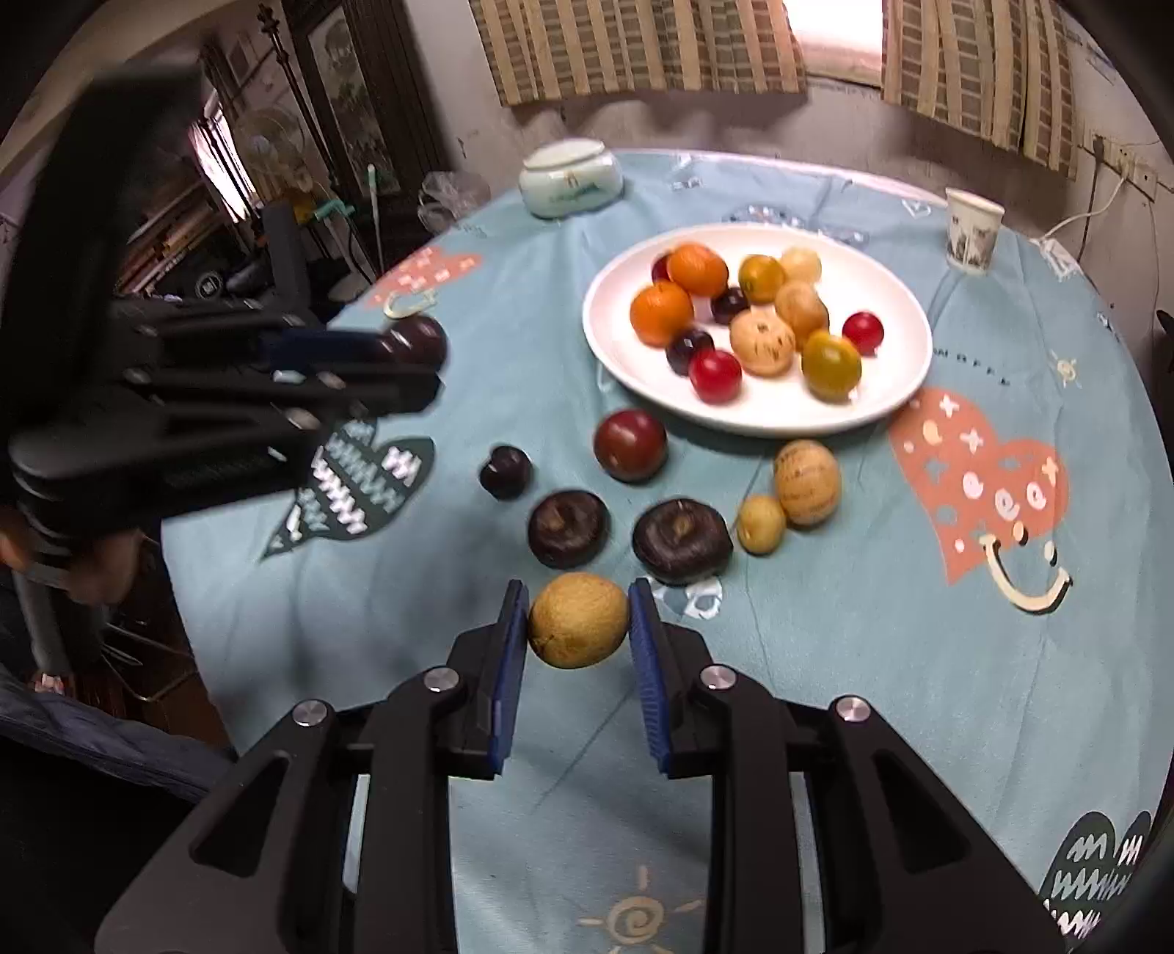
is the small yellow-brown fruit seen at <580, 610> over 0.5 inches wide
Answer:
Yes.
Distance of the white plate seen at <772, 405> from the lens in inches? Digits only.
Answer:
10.1
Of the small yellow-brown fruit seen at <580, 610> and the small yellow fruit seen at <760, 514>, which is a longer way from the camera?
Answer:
small yellow fruit
